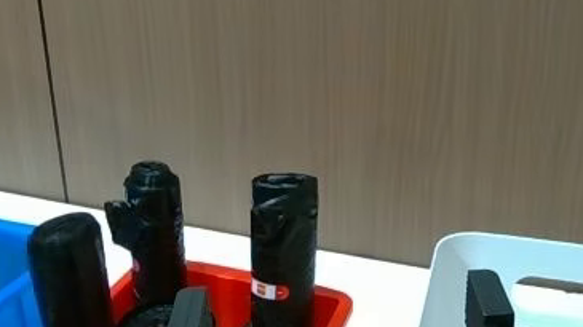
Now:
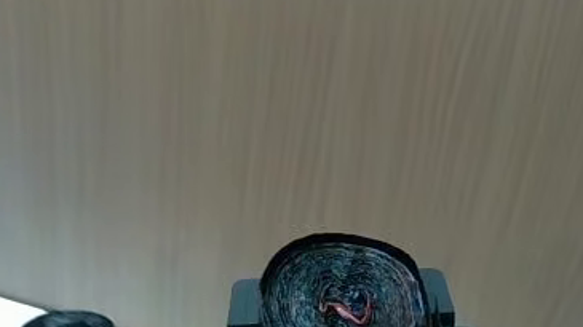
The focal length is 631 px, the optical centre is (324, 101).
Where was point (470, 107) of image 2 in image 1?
[568, 11]
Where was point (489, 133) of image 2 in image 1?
out of view
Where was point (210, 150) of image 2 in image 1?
[352, 76]
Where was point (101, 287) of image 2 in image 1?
hidden
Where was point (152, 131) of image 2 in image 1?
[303, 66]
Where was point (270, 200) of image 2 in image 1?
[405, 112]
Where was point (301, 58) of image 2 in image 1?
out of view
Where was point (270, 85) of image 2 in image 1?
[401, 14]
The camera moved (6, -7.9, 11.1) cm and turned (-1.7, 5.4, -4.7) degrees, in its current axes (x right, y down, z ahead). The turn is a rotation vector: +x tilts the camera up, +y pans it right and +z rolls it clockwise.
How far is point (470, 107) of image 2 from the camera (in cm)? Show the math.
Same point in image 1: (568, 11)
Lens distortion: small
With the camera's turn undone = (568, 11) rotated by (1.7, -5.4, 4.7) degrees = (510, 12)
Disparity in y = 12 - 107 = -95 px
Pixels from centre = 12 - 101 = -89 px
Depth = (focal length * move down - pixels from centre * move ahead) / disparity = (631 * (-7.9) - (-89) * 11.1) / (-95) = (-4984.9 - (-987.9)) / (-95) = -3997 / (-95) = 42.1 cm
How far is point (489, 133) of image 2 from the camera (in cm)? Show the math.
Same point in image 1: out of view, so can't triangulate
Depth: about 42.2 cm
